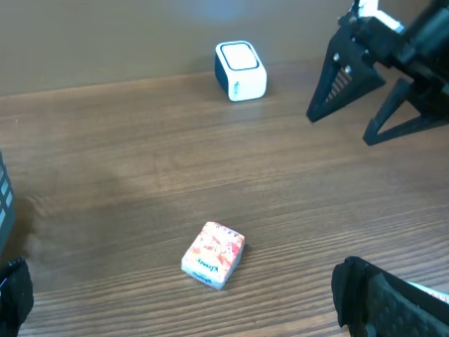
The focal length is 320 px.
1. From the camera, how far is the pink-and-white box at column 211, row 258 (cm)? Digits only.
39.6
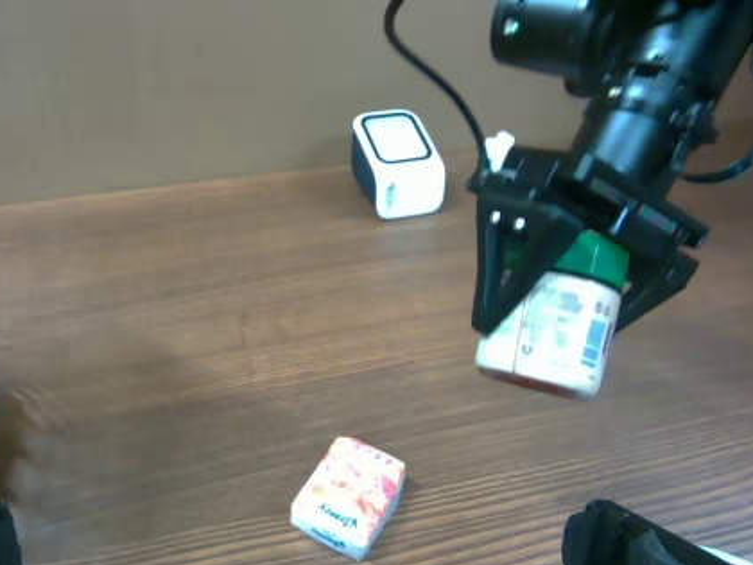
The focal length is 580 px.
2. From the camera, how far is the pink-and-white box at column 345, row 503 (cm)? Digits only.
39.6
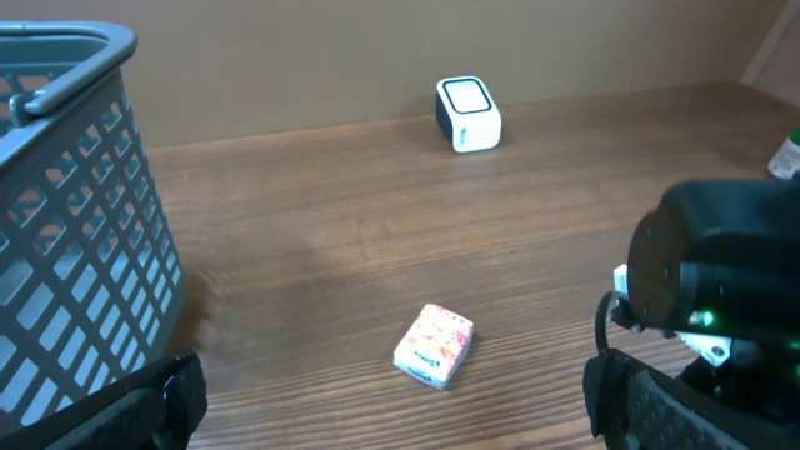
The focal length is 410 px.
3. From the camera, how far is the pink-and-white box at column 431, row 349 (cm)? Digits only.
39.7
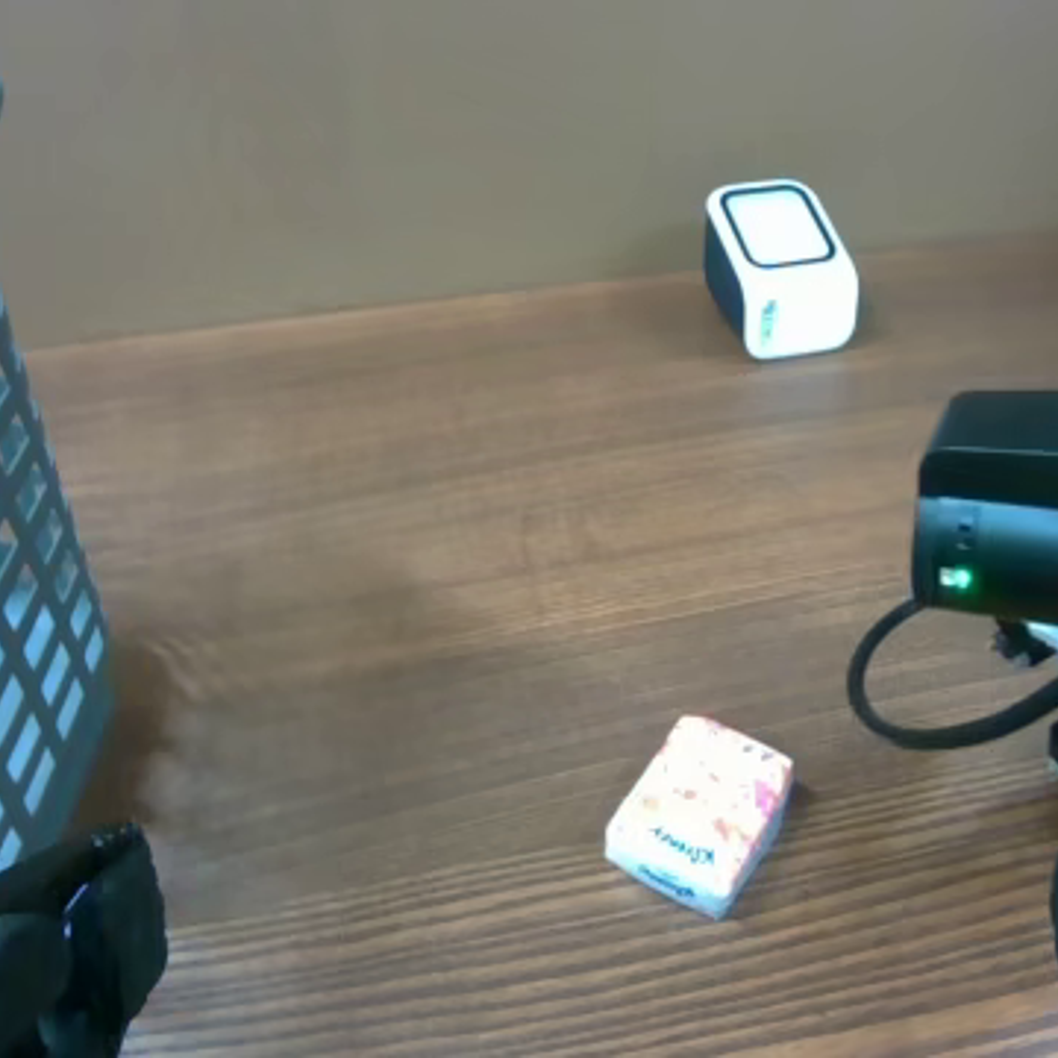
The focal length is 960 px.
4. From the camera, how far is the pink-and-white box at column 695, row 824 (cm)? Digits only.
39.6
